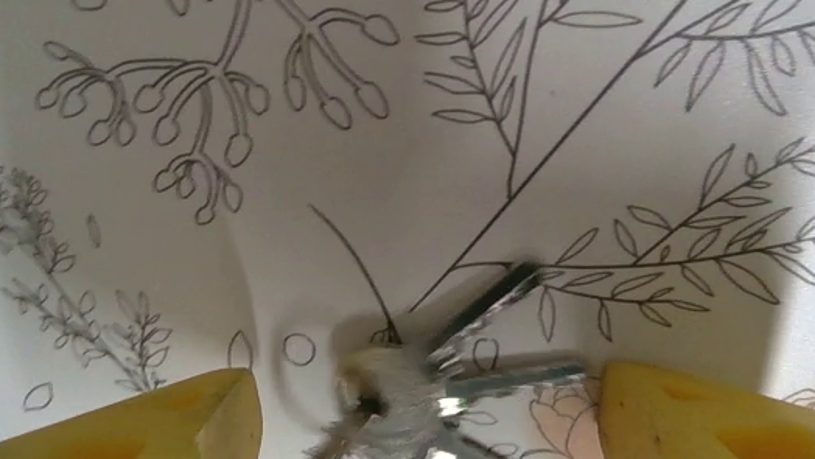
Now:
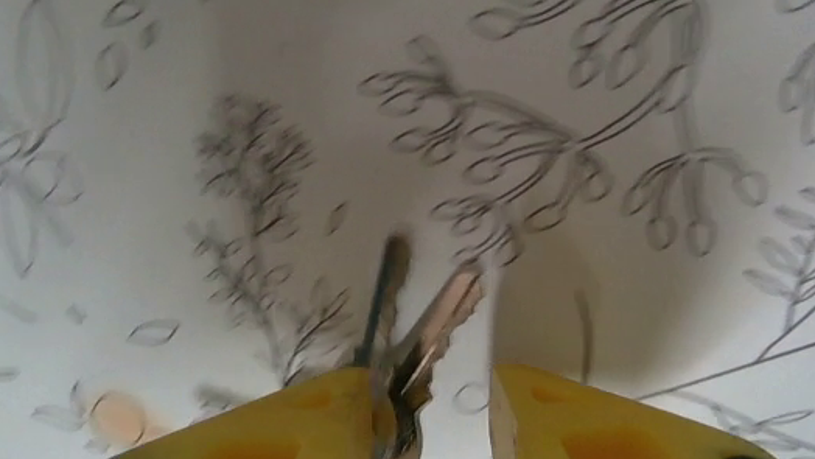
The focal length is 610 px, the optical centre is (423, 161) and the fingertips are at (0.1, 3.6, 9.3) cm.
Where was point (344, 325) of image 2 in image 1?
[160, 325]
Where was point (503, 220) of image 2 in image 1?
[209, 168]
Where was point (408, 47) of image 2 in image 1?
[46, 50]
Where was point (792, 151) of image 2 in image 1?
out of view
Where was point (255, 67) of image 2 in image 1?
out of view
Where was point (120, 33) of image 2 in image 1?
out of view
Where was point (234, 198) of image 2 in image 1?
[17, 250]
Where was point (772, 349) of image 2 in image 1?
[513, 180]
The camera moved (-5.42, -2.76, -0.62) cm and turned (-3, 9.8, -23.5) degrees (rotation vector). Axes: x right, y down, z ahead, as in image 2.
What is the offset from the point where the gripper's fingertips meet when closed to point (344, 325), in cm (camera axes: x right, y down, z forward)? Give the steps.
In image 1: (160, 325)
Lens distortion: small
With the camera's turn undone = (160, 325) rotated by (3, -9.8, 23.5) degrees = (-13, 156)
Disparity in x = -13 - 344 = -357 px
Pixels from centre = -13 - 423 = -436 px
Depth = (focal length × move right - pixels from centre × move ahead) / disparity = (610 × (-5.42) - (-436) × (-0.62)) / (-357) = (-3306.2 - 270.32) / (-357) = -3576.52 / (-357) = 10.0 cm
Right of the camera = (x - centre x) × depth / focal length = (344 - 423) × 10.0 / 610 = -1.3 cm
Down from the camera = (y - centre y) × depth / focal length = (325 - 161) × 10.0 / 610 = 2.7 cm
Offset = (right, down, depth) - fingertips = (-1.3, 2.7, 10.0) - (0.1, 3.6, 9.3) = (-1.4, -0.9, 0.7) cm
Between the fingers? maybe
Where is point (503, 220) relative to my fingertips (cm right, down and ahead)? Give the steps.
In image 1: (209, 168)
Lens distortion: small
With the camera's turn undone = (209, 168) rotated by (3, -9.8, 23.5) degrees = (108, 21)
Disparity in x = 108 - 503 = -395 px
Pixels from centre = 108 - 423 = -315 px
Depth = (focal length × move right - pixels from centre × move ahead) / disparity = (610 × (-5.42) - (-315) × (-0.62)) / (-395) = (-3306.2 - 195.3) / (-395) = -3501.5 / (-395) = 8.9 cm
Right of the camera = (x - centre x) × depth / focal length = (503 - 423) × 8.9 / 610 = 1.2 cm
Down from the camera = (y - centre y) × depth / focal length = (220 - 161) × 8.9 / 610 = 0.9 cm
Offset = (right, down, depth) - fingertips = (1.2, 0.9, 8.9) - (0.1, 3.6, 9.3) = (1.1, -2.7, -0.4) cm
Between the fingers? no
